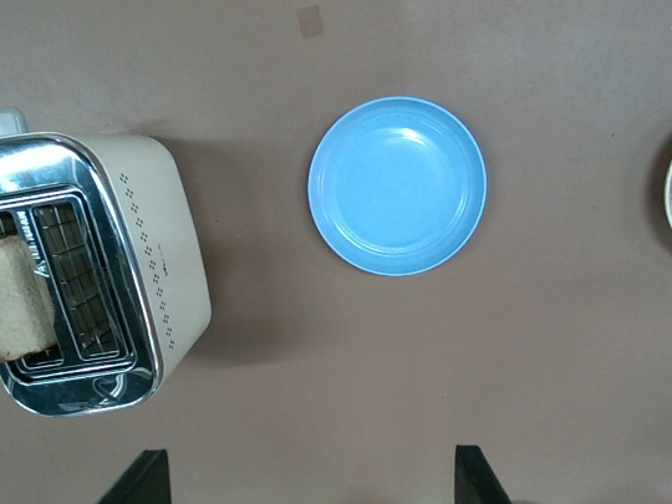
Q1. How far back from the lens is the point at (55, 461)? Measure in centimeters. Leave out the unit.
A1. 66.3

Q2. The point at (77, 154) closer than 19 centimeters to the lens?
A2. No.

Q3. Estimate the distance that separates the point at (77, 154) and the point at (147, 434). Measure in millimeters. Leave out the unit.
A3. 422

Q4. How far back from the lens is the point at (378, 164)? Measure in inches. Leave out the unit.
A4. 21.5

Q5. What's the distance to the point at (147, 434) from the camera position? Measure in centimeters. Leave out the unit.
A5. 64.9

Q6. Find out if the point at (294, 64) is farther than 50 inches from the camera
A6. No.

